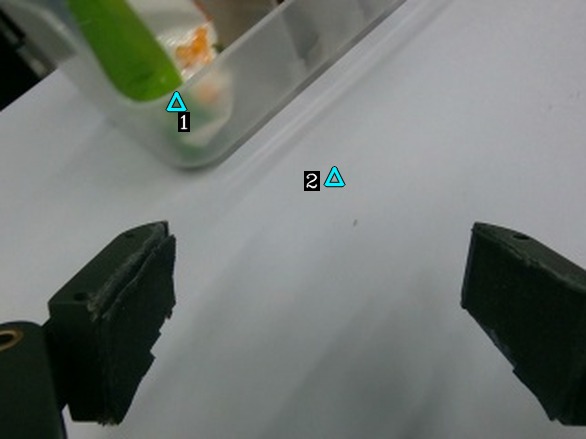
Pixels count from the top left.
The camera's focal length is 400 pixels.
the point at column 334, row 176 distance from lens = 18.6 cm
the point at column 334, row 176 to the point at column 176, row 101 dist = 7.7 cm
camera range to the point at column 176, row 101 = 16.8 cm
